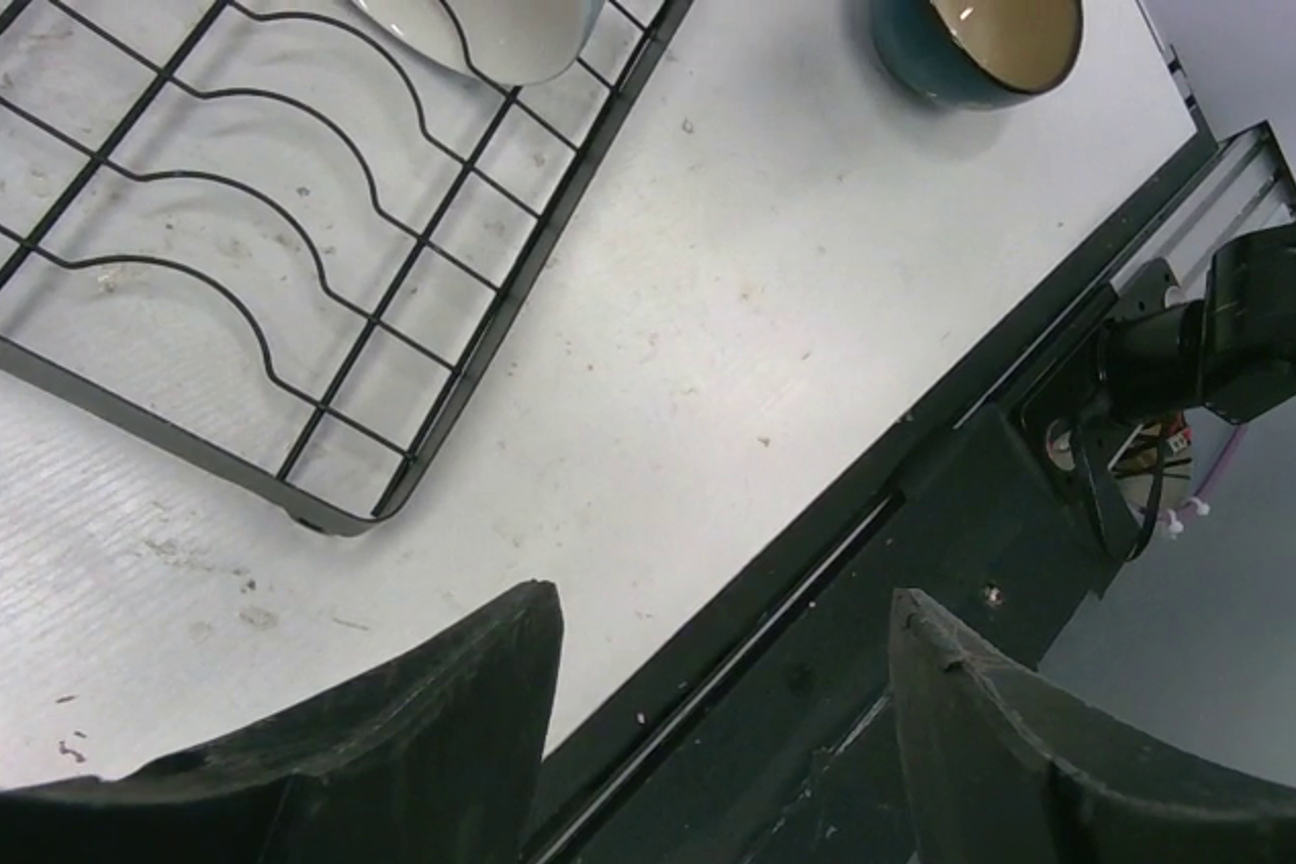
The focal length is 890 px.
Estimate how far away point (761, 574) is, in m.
0.410
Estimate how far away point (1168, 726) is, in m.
0.557
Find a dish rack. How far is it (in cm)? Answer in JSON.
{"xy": [232, 213], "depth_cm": 30.6}
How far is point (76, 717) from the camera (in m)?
0.270
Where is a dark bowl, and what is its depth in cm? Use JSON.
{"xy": [959, 62], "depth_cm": 42.4}
